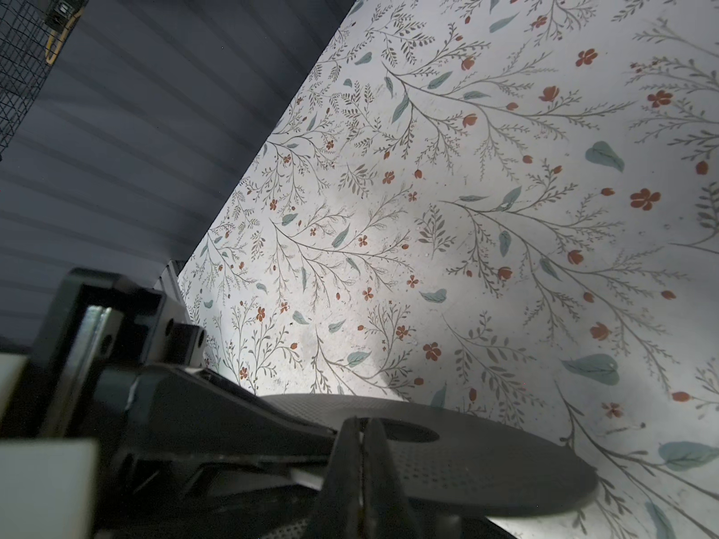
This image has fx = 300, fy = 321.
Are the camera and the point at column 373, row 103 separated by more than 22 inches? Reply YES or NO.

NO

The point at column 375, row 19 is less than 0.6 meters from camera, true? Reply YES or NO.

YES

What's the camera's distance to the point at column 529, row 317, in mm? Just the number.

248

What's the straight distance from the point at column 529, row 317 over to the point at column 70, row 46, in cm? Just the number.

61.5

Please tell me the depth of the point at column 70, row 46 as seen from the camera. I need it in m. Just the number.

0.389

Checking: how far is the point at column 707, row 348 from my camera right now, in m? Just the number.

0.189

